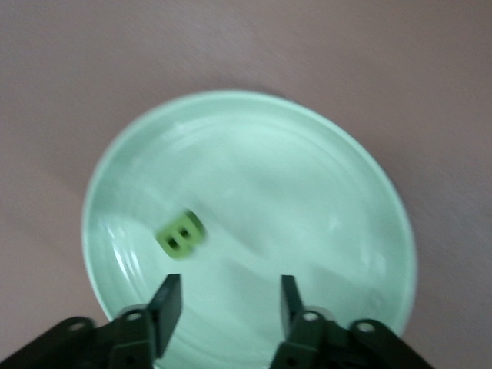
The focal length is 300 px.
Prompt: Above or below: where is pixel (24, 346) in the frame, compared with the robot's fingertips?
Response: Pixel (24, 346) appears below the robot's fingertips in the frame.

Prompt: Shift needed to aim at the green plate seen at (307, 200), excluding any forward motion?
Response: About 4.6cm right and 5.3cm up.

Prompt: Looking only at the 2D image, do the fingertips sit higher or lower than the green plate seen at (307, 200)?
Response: In the 2D image, the fingertips appear lower than the green plate seen at (307, 200).

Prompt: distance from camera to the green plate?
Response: I'd say 18.0cm.

